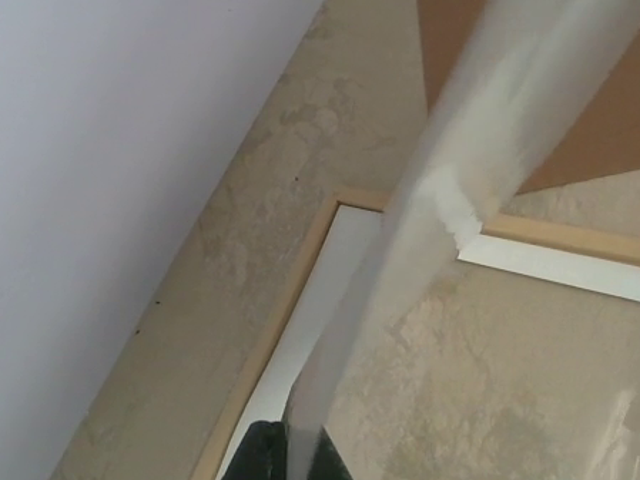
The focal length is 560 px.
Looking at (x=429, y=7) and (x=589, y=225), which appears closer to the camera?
(x=589, y=225)

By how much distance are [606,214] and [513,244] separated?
0.07 metres

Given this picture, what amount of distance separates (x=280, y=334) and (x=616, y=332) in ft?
0.86

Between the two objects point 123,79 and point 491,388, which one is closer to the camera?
point 491,388

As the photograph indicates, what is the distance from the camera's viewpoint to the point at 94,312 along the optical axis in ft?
1.75

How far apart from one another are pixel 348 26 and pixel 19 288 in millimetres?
457

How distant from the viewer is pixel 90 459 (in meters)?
0.52

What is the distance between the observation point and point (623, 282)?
404 mm

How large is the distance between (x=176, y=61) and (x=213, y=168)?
0.403ft

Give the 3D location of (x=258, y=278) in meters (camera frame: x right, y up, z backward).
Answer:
(-0.060, -0.038, -0.541)

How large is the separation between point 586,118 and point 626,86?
0.04m

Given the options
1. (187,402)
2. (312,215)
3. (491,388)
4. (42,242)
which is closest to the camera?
(491,388)

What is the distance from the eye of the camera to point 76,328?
522 millimetres

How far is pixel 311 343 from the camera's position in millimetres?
484

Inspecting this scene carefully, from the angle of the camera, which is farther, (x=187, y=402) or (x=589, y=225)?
(x=187, y=402)

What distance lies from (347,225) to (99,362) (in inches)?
11.37

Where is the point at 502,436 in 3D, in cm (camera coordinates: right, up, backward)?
(12.6, -13.6, -38.9)

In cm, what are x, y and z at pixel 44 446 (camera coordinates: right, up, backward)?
(-27.1, -20.4, -52.2)

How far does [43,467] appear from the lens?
526 millimetres

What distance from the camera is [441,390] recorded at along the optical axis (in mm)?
421

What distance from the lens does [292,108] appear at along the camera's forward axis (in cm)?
63.5

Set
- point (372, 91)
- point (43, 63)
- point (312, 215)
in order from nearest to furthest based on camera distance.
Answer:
point (43, 63) < point (312, 215) < point (372, 91)

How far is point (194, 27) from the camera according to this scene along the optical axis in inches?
21.87
